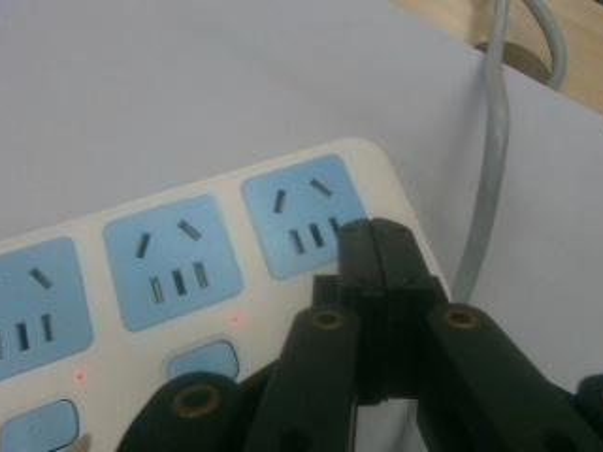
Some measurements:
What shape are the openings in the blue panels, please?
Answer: Narrow, straight slots
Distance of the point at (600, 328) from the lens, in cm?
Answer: 14.6
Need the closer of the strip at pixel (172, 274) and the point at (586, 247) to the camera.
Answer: strip at pixel (172, 274)
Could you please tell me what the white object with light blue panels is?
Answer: It is a power strip with several sockets.
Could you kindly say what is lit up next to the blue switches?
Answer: Small red indicator lights are lit next to the blue switches.
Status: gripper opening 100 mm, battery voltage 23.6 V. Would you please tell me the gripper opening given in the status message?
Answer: The gripper opening is 100 mm.
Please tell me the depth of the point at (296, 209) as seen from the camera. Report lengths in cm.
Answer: 12.8
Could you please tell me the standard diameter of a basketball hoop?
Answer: About 45.7 cm (18 inches)
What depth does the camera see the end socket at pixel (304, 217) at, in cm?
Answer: 12.7
